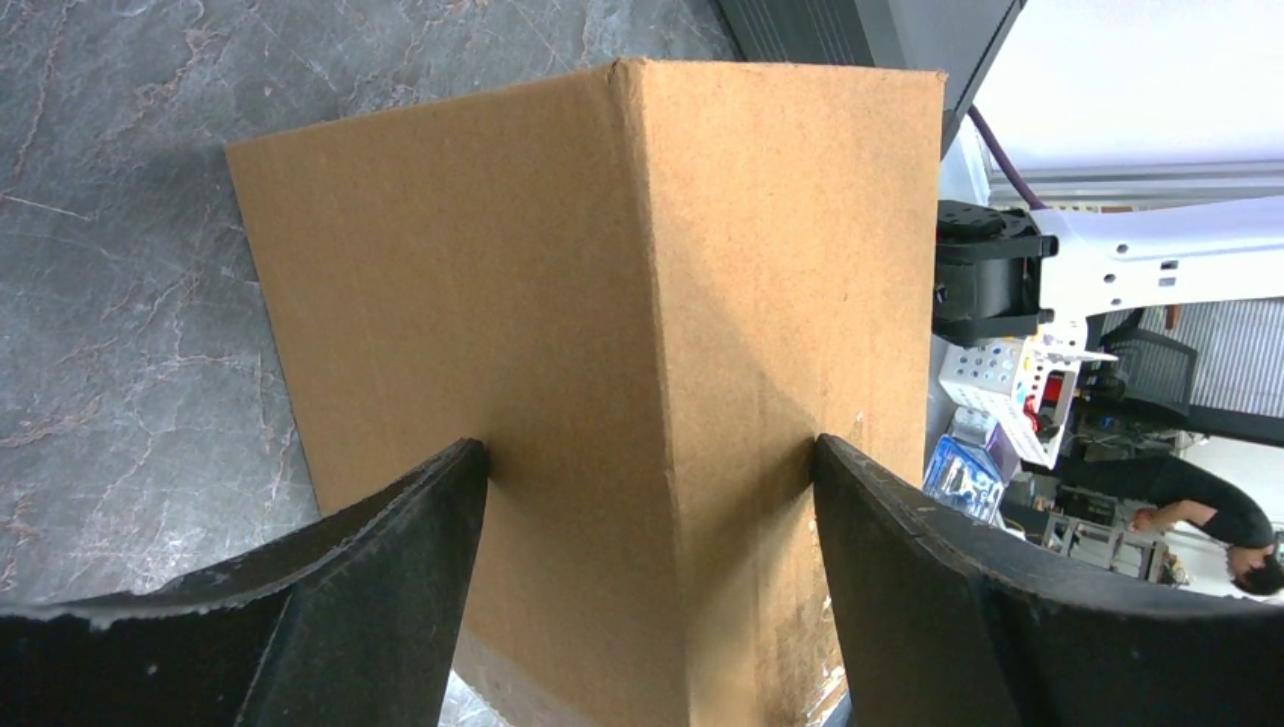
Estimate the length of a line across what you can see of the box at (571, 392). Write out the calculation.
Actual size ≈ 20.7 cm
Opposite edges: (290, 389), (924, 397)
Size in the image = √((924 - 290)² + (397 - 389)²) = 634 px
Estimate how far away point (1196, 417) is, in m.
3.491
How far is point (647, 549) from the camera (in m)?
0.116
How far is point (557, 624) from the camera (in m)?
0.145
